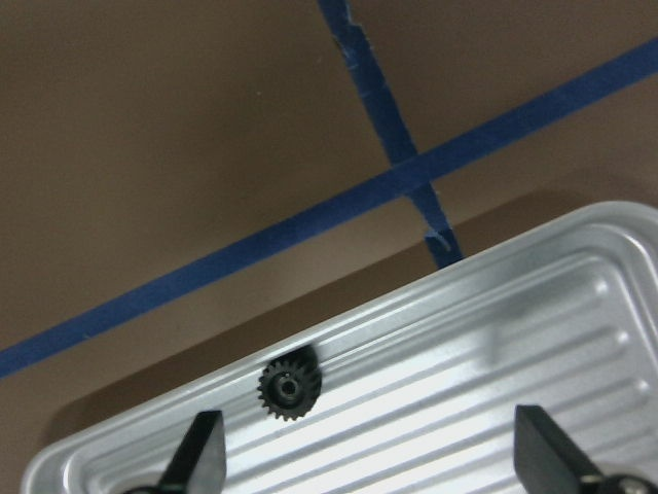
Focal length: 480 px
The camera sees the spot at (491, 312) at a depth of 0.166m.
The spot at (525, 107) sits 0.158m from the camera.
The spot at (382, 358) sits 0.173m from the camera.
